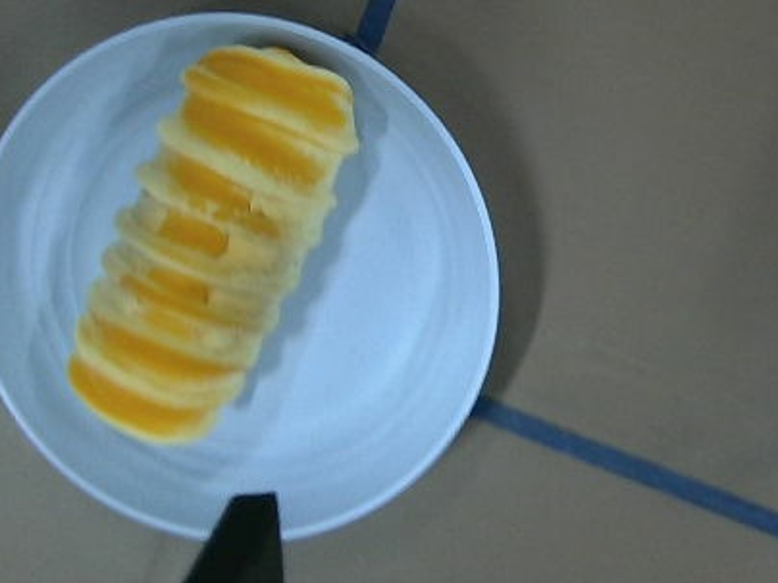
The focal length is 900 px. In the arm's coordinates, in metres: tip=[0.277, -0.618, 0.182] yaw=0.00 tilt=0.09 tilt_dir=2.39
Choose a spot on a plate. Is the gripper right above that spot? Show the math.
Plate: pixel (364, 385)
Where the gripper would land: (546, 310)
Gap right in the image ≈ -0.071 m
Gap up in the image ≈ -0.028 m
Image right, in the arm's axes = (cos(yaw), sin(yaw)) = (cos(0.00), sin(0.00)) = (1.000, 0.000)
Image up, in the arm's axes = (-sin(yaw), cos(yaw)) = (0.000, 1.000)
Move = gap right × image right + gap up × image up = -0.071 × (1.000, 0.000) + (-0.028) × (0.000, 1.000) = (-0.071, -0.028) m
Target = tip + move = (0.277, -0.618) + (-0.071, -0.028) = (0.206, -0.646) m
Length of the move = √((-0.071)² + (-0.028)²) = 0.076 m
Lined up (within 0.02 m)? 0.076 ≥ 0.02, so no
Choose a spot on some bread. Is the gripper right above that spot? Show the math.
Bread: pixel (201, 266)
Where the gripper would land: (546, 310)
Gap right in the image ≈ -0.116 m
Gap up in the image ≈ 0.026 m
Image right, in the arm's axes = (cos(yaw), sin(yaw)) = (cos(0.00), sin(0.00)) = (1.000, 0.000)
Image up, in the arm's axes = (-sin(yaw), cos(yaw)) = (0.000, 1.000)
Move = gap right × image right + gap up × image up = -0.116 × (1.000, 0.000) + 0.026 × (0.000, 1.000) = (-0.116, 0.026) m
Target = tip + move = (0.277, -0.618) + (-0.116, 0.026) = (0.161, -0.592) m
Length of the move = √((-0.116)² + 0.026²) = 0.119 m
Lined up (within 0.02 m)? 0.119 ≥ 0.02, so no
